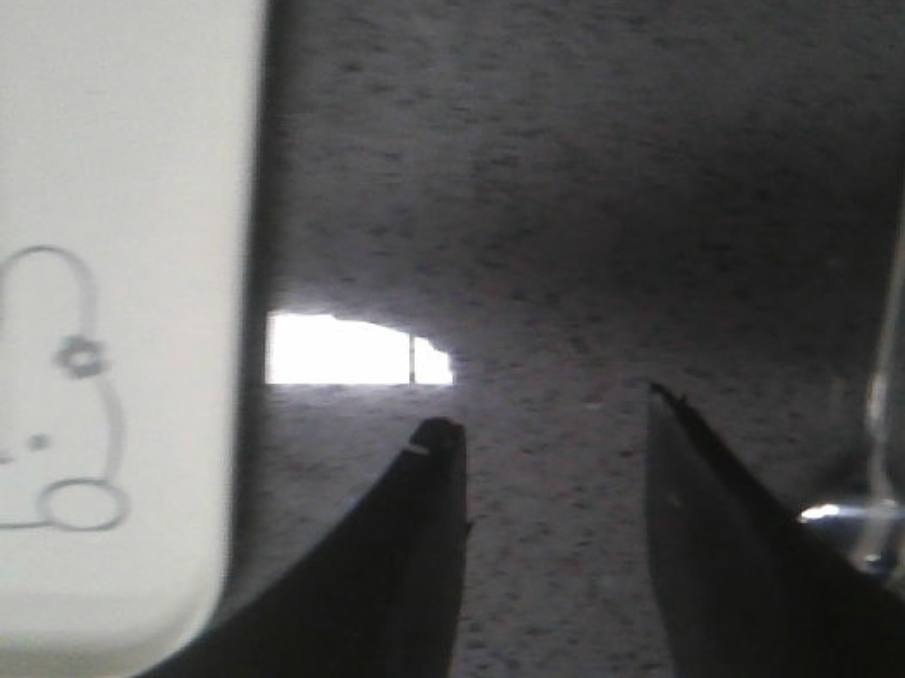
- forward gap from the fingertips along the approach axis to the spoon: 9 centimeters
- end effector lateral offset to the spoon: right by 8 centimeters
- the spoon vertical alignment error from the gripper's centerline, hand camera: down by 8 centimeters
